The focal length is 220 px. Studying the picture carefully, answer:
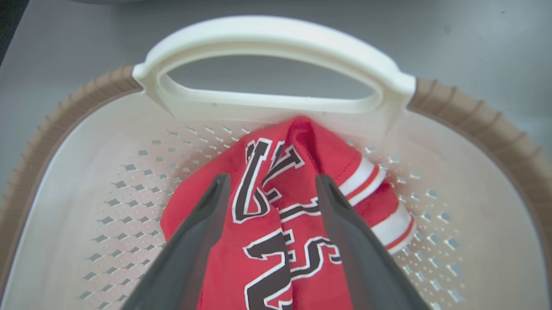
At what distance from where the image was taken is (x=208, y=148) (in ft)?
0.516

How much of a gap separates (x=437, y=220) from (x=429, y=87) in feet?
0.254

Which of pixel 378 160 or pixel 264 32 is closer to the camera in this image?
pixel 264 32

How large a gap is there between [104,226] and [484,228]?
0.210 metres

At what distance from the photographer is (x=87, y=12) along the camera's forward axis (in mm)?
343

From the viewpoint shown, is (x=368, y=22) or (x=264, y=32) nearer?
(x=264, y=32)

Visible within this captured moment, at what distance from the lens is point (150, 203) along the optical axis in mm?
167

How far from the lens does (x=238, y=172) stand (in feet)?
0.473

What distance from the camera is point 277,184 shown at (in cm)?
14.2

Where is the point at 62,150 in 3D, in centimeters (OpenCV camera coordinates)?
(-10.8, -0.2, 10.3)

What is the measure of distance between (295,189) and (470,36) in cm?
31.9

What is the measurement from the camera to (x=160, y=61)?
88 millimetres

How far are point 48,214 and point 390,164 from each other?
0.613 feet

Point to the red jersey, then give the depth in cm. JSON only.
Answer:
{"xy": [277, 243], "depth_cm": 14.2}

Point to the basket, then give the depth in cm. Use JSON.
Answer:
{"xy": [479, 116], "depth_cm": 7.0}

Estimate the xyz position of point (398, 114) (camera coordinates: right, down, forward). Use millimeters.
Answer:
(49, -16, 85)

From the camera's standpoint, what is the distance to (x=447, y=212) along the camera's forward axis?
0.102m

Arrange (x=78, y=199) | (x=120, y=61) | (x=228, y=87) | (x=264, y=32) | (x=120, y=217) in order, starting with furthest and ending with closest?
(x=120, y=61), (x=228, y=87), (x=120, y=217), (x=78, y=199), (x=264, y=32)

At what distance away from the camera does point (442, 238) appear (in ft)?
0.356
